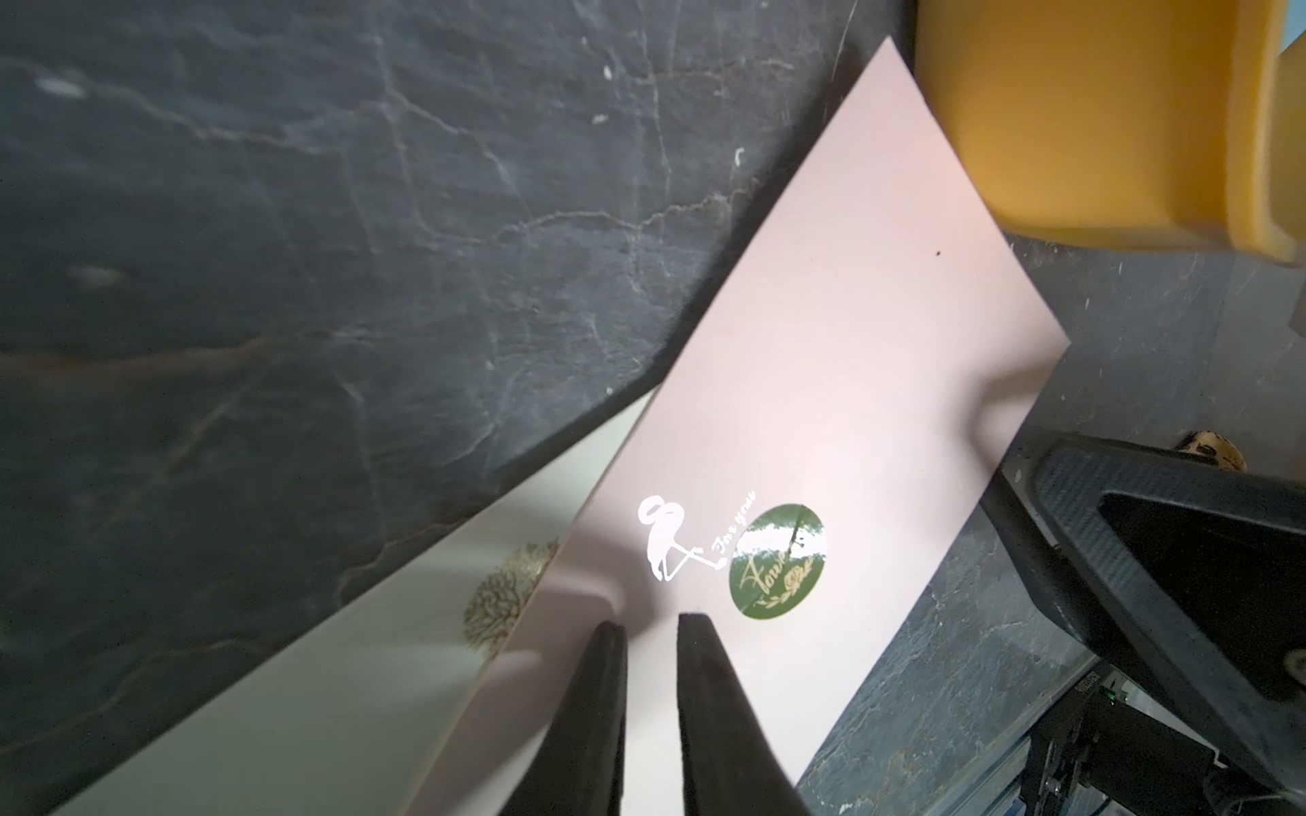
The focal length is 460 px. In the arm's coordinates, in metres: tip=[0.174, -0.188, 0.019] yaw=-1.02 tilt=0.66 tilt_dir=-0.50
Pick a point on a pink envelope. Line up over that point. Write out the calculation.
Pink envelope: pixel (834, 396)
Going straight down, the gripper lands at: (647, 645)
Offset right in the picture ~ 0.054 m
Offset up in the picture ~ 0.046 m
Picture right, in the arm's axes = (cos(yaw), sin(yaw)) = (cos(-1.02), sin(-1.02)) = (0.523, -0.852)
Picture up, in the arm's axes = (-sin(yaw), cos(yaw)) = (0.852, 0.523)
Move = offset right * picture right + offset up * picture up = 0.054 * (0.523, -0.852) + 0.046 * (0.852, 0.523) = (0.067, -0.022) m
New position = tip + move = (0.174, -0.188) + (0.067, -0.022) = (0.241, -0.210) m
Distance to move = sqrt(0.067**2 + (-0.022)**2) = 0.071 m
Lined up before moving (within 0.02 m)? 0.071 >= 0.02, so no
